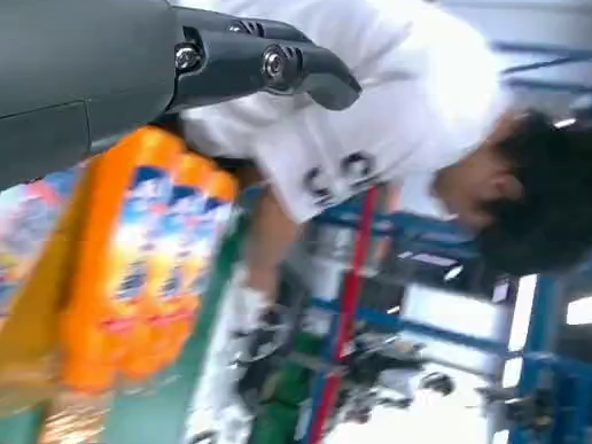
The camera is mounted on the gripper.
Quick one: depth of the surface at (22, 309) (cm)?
41.4
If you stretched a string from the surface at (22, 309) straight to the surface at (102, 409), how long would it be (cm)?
22.3
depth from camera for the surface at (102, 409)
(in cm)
58.0
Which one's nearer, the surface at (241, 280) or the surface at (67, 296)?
surface at (67, 296)
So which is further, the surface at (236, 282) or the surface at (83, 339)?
surface at (236, 282)
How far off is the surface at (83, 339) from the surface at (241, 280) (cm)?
50.2
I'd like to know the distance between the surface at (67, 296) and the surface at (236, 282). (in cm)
49.9
